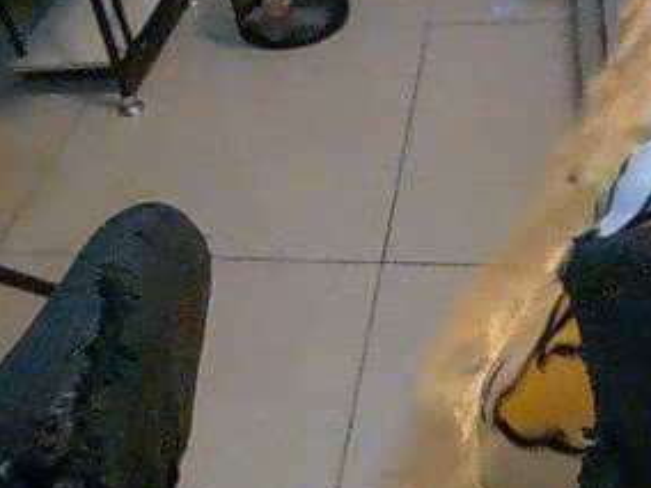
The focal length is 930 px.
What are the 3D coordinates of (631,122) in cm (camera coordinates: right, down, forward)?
(13.4, -5.3, 40.2)

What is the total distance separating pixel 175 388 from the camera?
0.082 meters

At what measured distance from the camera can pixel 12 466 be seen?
62 millimetres

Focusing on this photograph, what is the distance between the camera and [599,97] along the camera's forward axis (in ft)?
1.506

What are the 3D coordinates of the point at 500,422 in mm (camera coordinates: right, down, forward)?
(61, 62, 328)

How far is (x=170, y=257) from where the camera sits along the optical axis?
0.299 feet

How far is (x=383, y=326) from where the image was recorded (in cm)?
101.7

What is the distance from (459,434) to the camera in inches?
14.16

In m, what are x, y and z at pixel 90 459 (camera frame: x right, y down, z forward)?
(-0.016, 0.015, 0.065)

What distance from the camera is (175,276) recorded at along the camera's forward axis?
3.53 inches

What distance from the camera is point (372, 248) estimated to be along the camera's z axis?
1.107 m

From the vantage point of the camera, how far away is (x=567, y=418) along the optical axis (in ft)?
0.990
